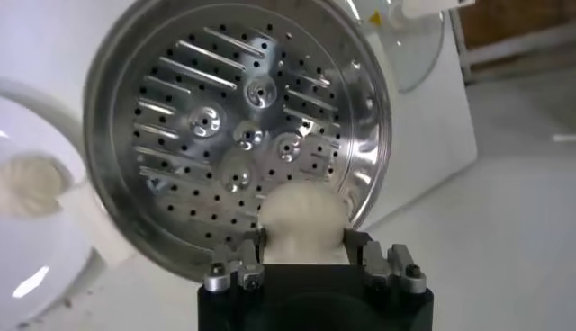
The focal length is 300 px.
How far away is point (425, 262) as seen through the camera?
18.83 inches

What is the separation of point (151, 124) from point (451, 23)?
654mm

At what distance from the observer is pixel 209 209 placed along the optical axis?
1.130 feet

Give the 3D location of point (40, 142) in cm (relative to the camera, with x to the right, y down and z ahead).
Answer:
(-32.3, -3.1, 37.6)

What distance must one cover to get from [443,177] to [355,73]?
1.530ft

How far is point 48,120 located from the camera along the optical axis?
1.285 feet

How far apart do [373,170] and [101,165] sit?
27.7 cm

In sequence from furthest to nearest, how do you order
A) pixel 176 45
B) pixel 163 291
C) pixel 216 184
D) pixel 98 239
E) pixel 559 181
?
pixel 559 181, pixel 163 291, pixel 216 184, pixel 176 45, pixel 98 239

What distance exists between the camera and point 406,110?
62.5cm

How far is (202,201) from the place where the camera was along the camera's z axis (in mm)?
340

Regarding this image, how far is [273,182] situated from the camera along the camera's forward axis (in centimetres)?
36.5

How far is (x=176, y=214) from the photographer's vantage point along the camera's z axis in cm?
33.2

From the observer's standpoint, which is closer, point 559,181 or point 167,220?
point 167,220

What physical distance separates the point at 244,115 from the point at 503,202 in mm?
528

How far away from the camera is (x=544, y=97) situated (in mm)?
1004

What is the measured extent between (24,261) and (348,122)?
47.1cm

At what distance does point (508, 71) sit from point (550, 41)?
32.1 centimetres

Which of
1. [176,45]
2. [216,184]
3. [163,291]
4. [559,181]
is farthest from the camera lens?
[559,181]

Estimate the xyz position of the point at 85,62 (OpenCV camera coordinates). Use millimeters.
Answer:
(-283, -143, 401)

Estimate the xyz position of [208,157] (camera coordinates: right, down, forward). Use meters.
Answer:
(-0.094, -0.010, 0.334)

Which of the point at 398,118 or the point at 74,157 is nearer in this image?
the point at 74,157

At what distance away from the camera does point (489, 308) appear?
0.367 m
